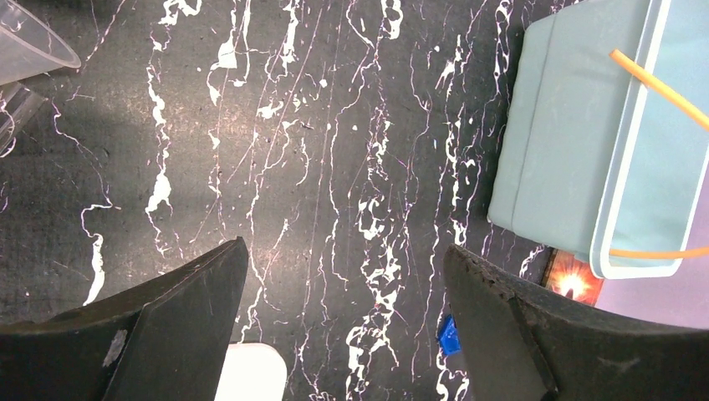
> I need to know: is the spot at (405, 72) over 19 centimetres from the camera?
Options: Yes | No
Yes
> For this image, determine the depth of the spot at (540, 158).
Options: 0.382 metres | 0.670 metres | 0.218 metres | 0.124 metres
0.382 metres
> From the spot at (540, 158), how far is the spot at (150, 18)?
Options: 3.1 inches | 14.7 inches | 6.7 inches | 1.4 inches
14.7 inches
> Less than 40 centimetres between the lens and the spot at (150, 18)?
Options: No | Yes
Yes
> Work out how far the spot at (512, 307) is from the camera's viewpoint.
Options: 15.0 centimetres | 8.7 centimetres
8.7 centimetres
